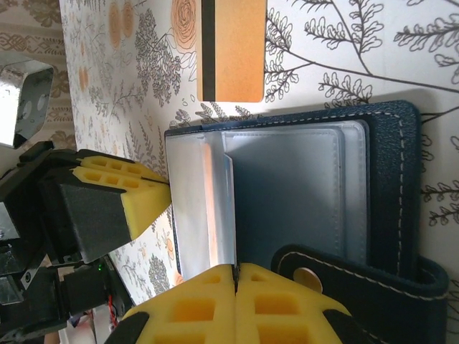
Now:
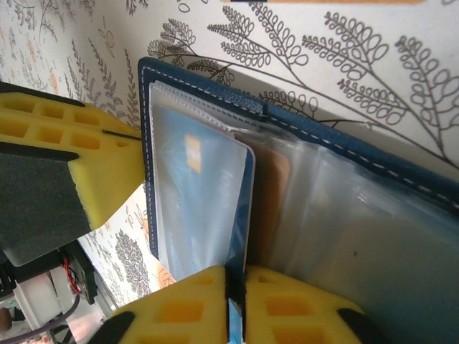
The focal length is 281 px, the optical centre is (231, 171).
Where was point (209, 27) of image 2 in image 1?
[195, 113]
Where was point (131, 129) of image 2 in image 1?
[159, 176]
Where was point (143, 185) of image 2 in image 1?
[167, 211]
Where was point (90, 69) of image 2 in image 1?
[138, 139]
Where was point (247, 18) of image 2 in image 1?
[210, 108]
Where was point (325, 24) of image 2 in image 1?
[236, 110]
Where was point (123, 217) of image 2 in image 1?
[154, 242]
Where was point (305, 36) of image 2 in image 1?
[230, 115]
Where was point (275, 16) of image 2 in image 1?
[219, 107]
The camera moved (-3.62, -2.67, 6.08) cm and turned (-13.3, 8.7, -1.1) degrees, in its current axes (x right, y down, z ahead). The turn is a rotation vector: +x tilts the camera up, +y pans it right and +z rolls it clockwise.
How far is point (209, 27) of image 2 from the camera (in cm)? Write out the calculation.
In image 1: (195, 113)
Lens distortion: small
Corrected for the turn = (195, 113) rotated by (13.3, -8.7, 1.1) degrees = (147, 36)
Parallax in x = 147 - 209 = -62 px
Pixels from centre = 147 - 231 = -84 px
Depth = (focal length * move right - pixels from centre * move ahead) / parallax = (281 * (-3.62) - (-84) * 6.08) / (-62) = (-1017.22 - (-510.72)) / (-62) = -506.5 / (-62) = 8.2 cm
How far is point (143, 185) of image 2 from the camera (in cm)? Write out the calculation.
In image 1: (167, 211)
Lens distortion: small
Corrected for the turn = (167, 211) rotated by (13.3, -8.7, 1.1) degrees = (120, 144)
Parallax in y = 144 - 185 = -41 px
Pixels from centre = 144 - 171 = -27 px
Depth = (focal length * move down - pixels from centre * move ahead) / parallax = (281 * (-2.67) - (-27) * 6.08) / (-41) = (-750.27 - (-164.16)) / (-41) = -586.11 / (-41) = 14.3 cm
